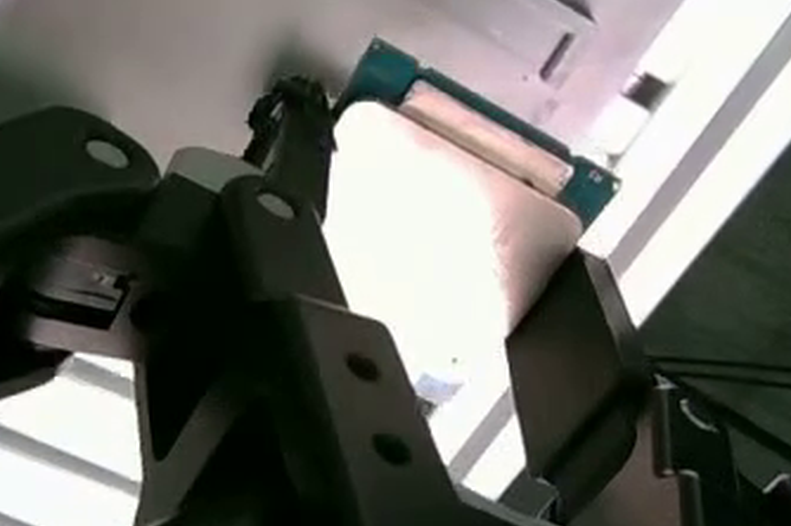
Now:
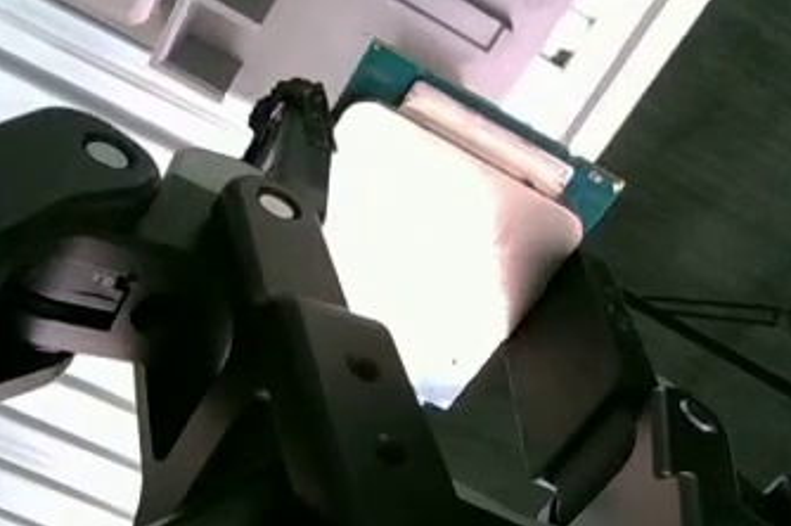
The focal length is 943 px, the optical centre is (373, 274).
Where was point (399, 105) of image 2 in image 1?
moved
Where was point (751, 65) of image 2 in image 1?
hidden
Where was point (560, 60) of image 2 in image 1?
hidden
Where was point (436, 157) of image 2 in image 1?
moved
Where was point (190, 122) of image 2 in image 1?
hidden
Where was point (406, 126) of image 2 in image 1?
moved
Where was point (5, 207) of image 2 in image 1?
on the gripper
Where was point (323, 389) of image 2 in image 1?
on the gripper
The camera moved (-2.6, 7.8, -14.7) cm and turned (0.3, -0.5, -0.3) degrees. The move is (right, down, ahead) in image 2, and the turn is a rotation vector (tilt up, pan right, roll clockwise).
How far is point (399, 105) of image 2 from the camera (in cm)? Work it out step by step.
In image 1: it moved, so can't triangulate
Depth ≈ 14.1 cm
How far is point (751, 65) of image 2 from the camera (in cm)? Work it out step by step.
In image 1: hidden, so can't triangulate
Depth ≈ 124.3 cm
